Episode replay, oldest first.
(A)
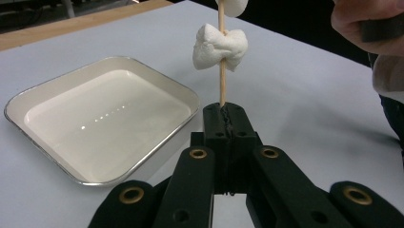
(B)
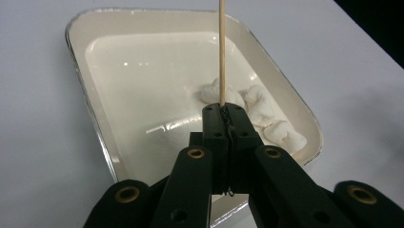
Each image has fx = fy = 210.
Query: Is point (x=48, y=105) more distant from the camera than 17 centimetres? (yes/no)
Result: No.
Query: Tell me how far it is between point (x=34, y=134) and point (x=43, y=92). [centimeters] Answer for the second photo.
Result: 2.6 centimetres.
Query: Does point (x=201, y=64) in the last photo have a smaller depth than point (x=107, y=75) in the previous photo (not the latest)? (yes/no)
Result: Yes.
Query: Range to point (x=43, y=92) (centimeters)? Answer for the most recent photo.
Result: 11.5 centimetres.
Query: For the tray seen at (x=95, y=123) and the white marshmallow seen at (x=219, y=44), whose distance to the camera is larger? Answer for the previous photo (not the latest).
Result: The tray.
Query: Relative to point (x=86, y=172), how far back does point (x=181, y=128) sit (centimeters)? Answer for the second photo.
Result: 3.1 centimetres.
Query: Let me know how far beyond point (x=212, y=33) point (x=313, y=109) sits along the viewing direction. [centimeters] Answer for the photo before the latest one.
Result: 18.6 centimetres.
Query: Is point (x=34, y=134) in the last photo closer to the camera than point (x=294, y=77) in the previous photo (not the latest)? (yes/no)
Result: Yes.
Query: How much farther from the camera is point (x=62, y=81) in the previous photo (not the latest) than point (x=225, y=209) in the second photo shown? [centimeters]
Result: 12.7 centimetres.
